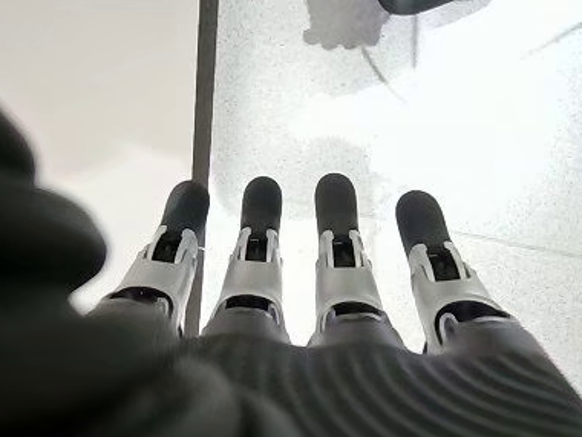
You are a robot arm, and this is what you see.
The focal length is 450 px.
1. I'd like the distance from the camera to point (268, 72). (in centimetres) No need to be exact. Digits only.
50
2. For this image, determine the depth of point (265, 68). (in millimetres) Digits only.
502
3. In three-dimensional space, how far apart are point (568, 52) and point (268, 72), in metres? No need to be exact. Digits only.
0.30
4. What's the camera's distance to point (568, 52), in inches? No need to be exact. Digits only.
18
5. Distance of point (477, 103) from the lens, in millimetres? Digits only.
480
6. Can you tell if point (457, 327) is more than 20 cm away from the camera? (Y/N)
N.
